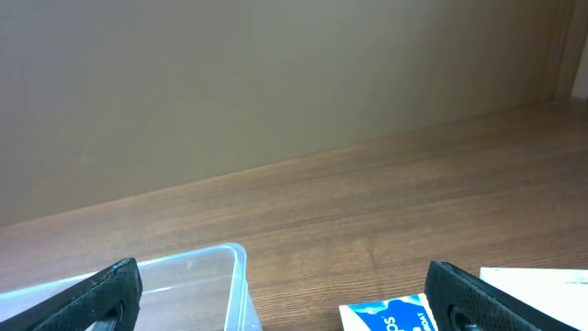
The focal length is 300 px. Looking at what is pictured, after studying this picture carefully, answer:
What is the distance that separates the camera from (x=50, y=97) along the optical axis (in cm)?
56.5

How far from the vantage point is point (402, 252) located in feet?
1.106

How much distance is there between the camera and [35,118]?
0.582 m

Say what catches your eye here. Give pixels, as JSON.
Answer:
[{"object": "white box", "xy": [537, 277]}, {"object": "blue box", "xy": [390, 315]}]

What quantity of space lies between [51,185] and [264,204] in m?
0.500

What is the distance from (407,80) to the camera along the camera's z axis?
574 mm

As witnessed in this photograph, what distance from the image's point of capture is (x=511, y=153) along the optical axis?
0.460 metres

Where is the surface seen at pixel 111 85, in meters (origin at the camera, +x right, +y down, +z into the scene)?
(-0.340, -0.150, 0.560)

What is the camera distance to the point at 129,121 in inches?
23.24

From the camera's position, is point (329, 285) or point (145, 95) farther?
point (145, 95)

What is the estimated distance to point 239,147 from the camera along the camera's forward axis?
62.2 centimetres

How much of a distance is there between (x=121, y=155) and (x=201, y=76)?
246mm

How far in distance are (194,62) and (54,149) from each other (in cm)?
35.3

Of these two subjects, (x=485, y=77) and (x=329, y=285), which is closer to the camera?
(x=329, y=285)

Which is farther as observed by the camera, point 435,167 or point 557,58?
point 557,58

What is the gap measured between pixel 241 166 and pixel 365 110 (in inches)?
11.12

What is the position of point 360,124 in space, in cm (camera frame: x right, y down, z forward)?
(14.1, -8.1, 60.8)

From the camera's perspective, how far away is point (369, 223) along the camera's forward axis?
39.4 centimetres
